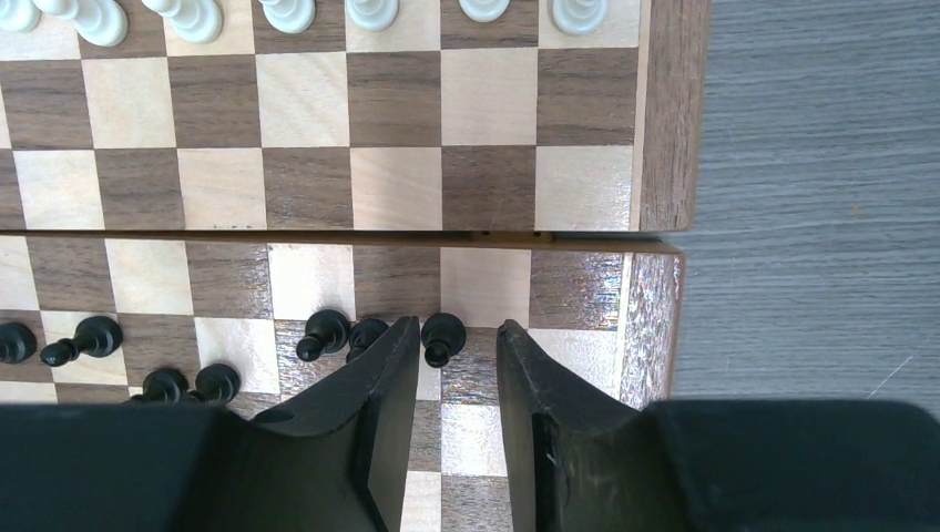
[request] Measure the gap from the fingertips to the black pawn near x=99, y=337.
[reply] That's about 5.2 inches.
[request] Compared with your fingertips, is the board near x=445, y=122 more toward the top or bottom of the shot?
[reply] The board near x=445, y=122 is nearer the top of the shot than the fingertips.
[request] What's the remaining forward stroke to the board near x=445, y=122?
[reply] 2.1 inches ahead.
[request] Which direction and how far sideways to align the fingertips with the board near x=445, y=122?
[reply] From here, 0.1 inches to the left.
